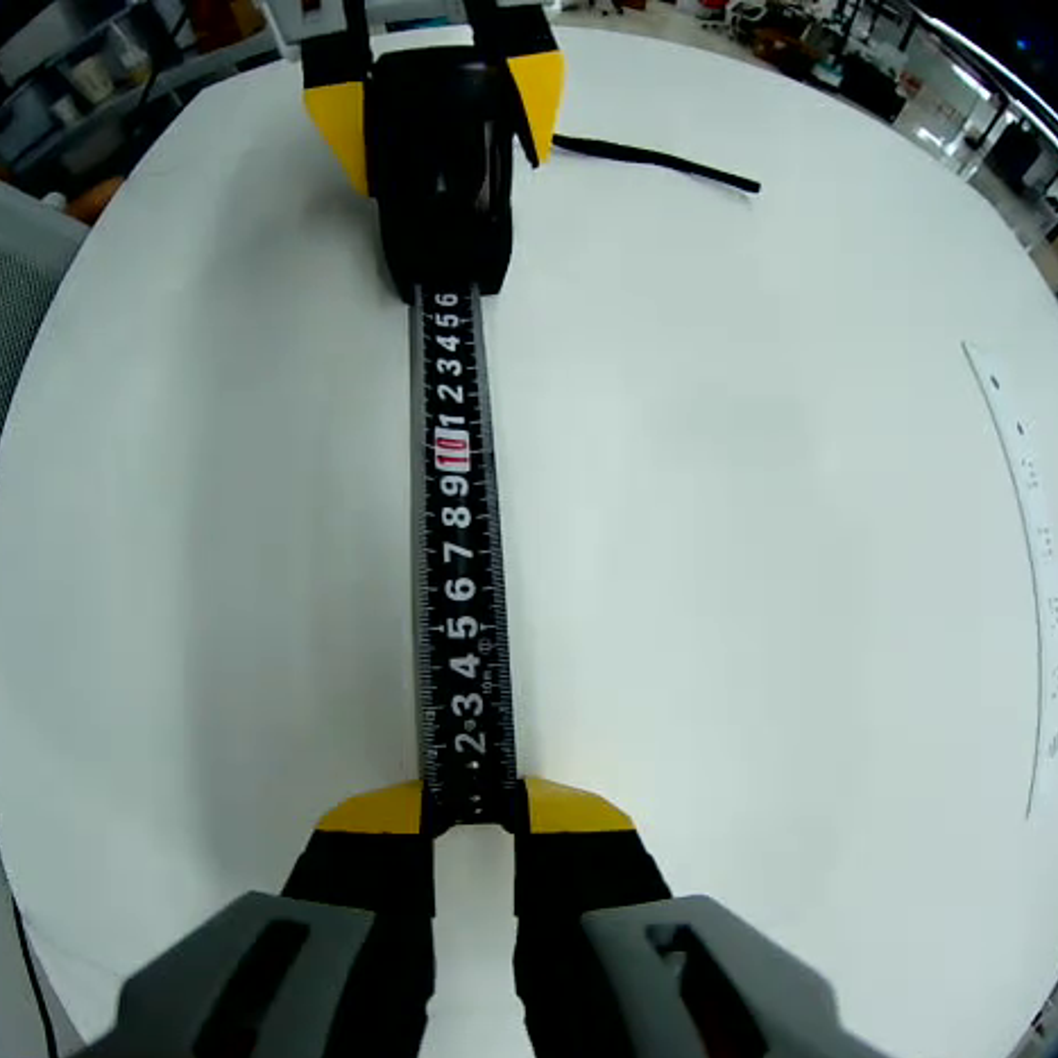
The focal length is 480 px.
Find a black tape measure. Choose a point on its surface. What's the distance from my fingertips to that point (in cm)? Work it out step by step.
Where the fingertips would meet: at (492, 778), depth: about 12.5 cm
Black tape measure: at (461, 624), depth: about 12.1 cm
Ahead = object depth - fingertip depth = 12.1 - 12.5 = -0.4 cm
Right of the fingertips: about -0.8 cm
Down from the fingertips: about -4.5 cm
Total distance = sqrt(ahead^2 + right^2 + down^2) = sqrt((-0.4)^2 + (-0.8)^2 + (-4.5)^2) = 4.6 cm
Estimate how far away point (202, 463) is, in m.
0.150
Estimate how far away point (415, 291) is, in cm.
14.7
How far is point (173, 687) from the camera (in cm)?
13.4
